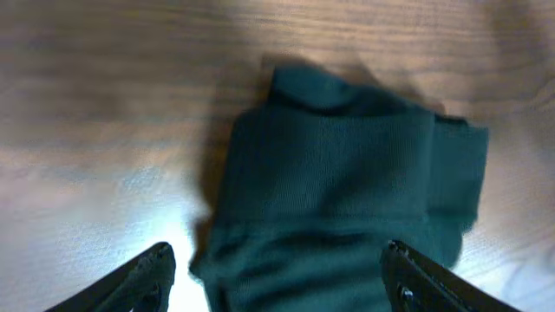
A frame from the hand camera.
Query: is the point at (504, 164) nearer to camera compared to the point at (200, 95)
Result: No.
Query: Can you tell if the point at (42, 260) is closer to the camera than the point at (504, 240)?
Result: Yes.
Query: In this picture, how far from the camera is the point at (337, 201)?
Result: 0.171 m.
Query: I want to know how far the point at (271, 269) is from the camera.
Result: 0.174 m.
